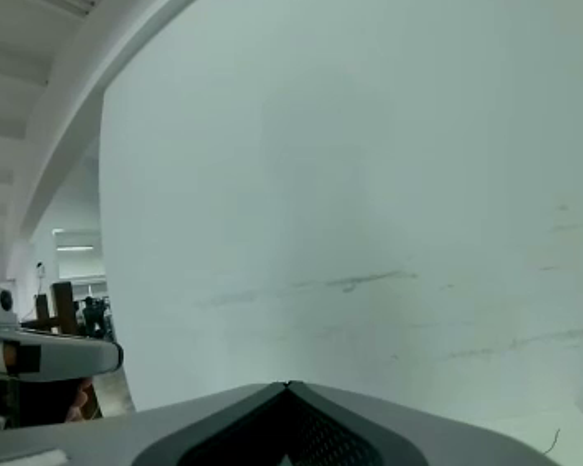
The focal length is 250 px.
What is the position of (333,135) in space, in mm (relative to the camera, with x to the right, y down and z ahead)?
(81, -191, 474)

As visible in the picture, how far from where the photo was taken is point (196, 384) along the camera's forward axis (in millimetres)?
617

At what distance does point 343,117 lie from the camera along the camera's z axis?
1.532 ft

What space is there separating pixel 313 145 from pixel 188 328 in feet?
1.88

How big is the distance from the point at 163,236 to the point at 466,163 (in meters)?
0.76

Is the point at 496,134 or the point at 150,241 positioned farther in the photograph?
the point at 150,241

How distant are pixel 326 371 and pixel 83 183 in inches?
247.02

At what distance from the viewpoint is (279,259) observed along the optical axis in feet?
1.69

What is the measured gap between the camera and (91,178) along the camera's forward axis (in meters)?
4.55

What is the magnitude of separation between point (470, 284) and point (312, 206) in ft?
1.03

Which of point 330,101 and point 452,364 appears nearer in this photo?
point 452,364

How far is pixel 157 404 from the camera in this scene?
2.359ft

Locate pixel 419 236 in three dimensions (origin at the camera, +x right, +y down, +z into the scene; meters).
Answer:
(0.214, 0.002, 0.392)

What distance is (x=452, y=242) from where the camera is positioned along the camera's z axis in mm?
367

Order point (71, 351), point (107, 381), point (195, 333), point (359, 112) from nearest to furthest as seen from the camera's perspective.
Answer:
1. point (71, 351)
2. point (359, 112)
3. point (195, 333)
4. point (107, 381)

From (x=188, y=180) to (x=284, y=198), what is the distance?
31.3 centimetres

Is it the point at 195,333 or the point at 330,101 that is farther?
the point at 195,333

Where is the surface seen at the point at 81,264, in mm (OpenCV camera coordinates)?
(-5415, 651, 5259)

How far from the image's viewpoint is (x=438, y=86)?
386 millimetres

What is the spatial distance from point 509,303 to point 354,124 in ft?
1.36

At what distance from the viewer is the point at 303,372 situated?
1.540 ft

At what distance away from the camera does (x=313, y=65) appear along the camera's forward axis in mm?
502

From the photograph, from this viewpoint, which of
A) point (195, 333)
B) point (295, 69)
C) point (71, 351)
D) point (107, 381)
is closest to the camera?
point (71, 351)
